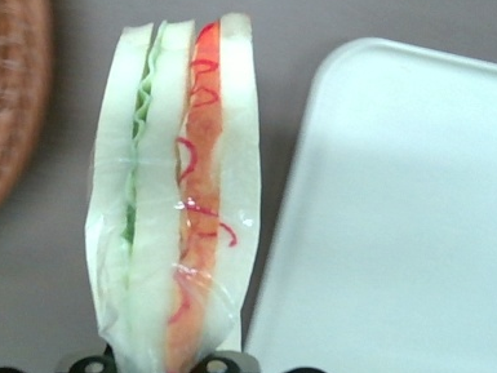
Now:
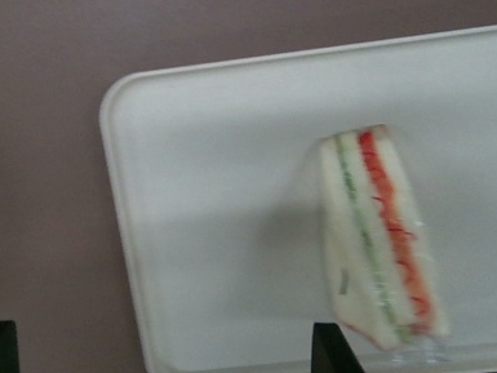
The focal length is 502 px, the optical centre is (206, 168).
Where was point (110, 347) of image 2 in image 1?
hidden
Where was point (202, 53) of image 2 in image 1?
[454, 43]
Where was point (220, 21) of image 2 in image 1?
[491, 14]
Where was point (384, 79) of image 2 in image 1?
out of view
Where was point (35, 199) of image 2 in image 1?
hidden
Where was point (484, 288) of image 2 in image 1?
out of view
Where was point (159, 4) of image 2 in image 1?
out of view
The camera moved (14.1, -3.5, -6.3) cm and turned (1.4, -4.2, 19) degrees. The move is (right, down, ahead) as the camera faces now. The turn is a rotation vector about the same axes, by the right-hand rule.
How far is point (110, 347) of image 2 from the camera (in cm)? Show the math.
In image 1: hidden, so can't triangulate
Depth by eye: about 41.3 cm
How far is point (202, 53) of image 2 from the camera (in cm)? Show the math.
In image 1: (454, 43)
Lens distortion: small
With the camera's turn undone = (454, 43) rotated by (-1.4, 4.2, -19) degrees = (444, -31)
Shift in x = 444 - 202 = 242 px
Pixels from centre = 444 - 206 = 238 px
Depth = (focal length * move right - pixels from centre * move ahead) / shift = (502 * 14.1 - 238 * (-6.3)) / 242 = (7078.2 - (-1499.4)) / 242 = 8577.6 / 242 = 35.4 cm
